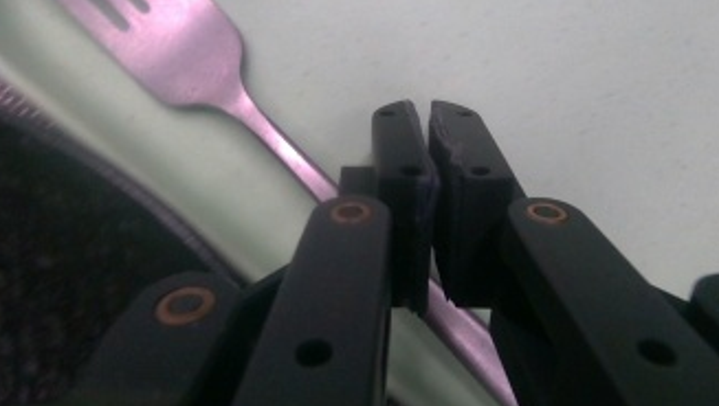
At what distance from the camera does the fork seen at (192,47) appear?
1. 5.0 cm
2. 10.8 cm
2.
Please estimate how far the fork seen at (192,47) lies from the spot at (102,211).
1. 1.2 cm
2. 4.2 cm
3. 2.2 cm
2.
Compute the depth of the spot at (20,137) in camera coordinates.
1. 19.6 cm
2. 13.2 cm
3. 8.9 cm
4. 29.1 cm
3.
Give the 3D distance separating the spot at (264,273) and the spot at (544,55).
1. 12.1 cm
2. 8.4 cm
2.
Quick one: depth of the spot at (264,273)?
1. 22.6 cm
2. 11.1 cm
3. 15.8 cm
4. 7.7 cm
2.
